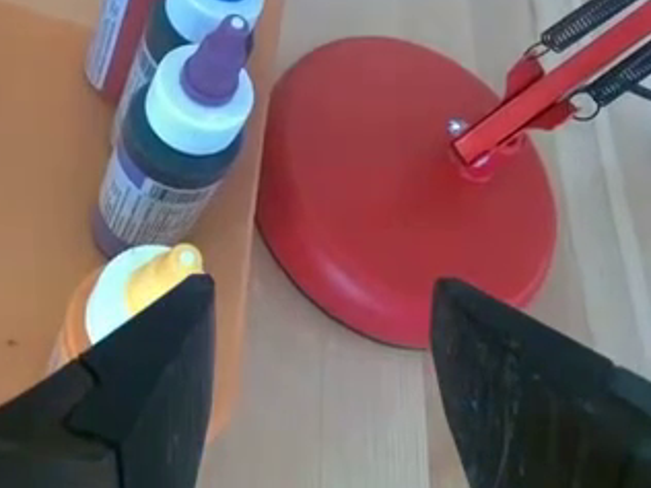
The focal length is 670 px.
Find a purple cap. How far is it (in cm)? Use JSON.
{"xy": [211, 75], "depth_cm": 16.6}
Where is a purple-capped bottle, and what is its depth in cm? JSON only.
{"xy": [184, 124], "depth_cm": 17.2}
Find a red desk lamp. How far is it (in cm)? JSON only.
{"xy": [408, 204], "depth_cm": 27.8}
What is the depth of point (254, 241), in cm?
27.7
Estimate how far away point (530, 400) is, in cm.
7.5
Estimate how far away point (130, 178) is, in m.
0.197
